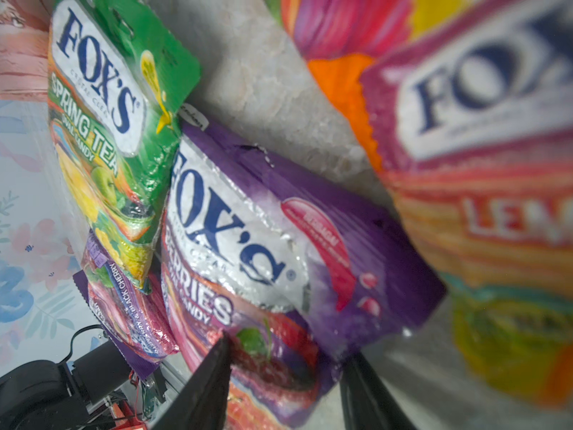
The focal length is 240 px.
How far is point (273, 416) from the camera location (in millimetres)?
89

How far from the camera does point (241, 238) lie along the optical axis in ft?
0.240

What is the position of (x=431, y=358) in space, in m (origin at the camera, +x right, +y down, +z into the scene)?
(0.046, 0.042, 0.076)

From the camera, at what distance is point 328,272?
65mm

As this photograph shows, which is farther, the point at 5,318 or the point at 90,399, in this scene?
the point at 5,318

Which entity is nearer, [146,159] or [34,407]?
[146,159]

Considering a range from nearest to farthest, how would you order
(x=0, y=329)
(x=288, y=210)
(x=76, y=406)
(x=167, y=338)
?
(x=288, y=210) → (x=167, y=338) → (x=76, y=406) → (x=0, y=329)

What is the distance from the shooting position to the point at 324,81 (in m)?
0.050

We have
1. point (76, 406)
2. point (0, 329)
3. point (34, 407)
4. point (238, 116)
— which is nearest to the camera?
point (238, 116)

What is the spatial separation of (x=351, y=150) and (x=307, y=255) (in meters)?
0.032

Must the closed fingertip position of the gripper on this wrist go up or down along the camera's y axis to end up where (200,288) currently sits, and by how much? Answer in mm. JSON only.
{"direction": "up", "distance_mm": 26}

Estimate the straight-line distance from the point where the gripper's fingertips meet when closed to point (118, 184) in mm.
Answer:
111

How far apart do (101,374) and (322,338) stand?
404 mm

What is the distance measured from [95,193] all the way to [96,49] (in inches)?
2.80

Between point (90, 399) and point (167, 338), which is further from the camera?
point (90, 399)

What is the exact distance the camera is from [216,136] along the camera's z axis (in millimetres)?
86

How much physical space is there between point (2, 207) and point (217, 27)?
0.655 meters

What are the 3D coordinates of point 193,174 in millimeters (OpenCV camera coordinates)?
(-32, -13, 82)

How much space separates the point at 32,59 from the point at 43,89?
0.70 inches

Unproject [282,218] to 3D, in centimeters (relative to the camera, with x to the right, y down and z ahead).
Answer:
(-0.1, 0.1, 6.8)

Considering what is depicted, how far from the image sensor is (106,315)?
22.6 centimetres

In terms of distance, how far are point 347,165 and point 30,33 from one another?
19.9cm

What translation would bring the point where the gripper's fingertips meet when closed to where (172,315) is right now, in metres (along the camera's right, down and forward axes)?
(-0.050, -0.007, 0.016)

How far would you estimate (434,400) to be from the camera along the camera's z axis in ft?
0.262

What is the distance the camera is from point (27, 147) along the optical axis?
491mm

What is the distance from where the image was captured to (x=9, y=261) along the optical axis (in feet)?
1.568

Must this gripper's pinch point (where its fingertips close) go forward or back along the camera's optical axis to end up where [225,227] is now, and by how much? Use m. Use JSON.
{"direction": "back", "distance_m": 0.019}
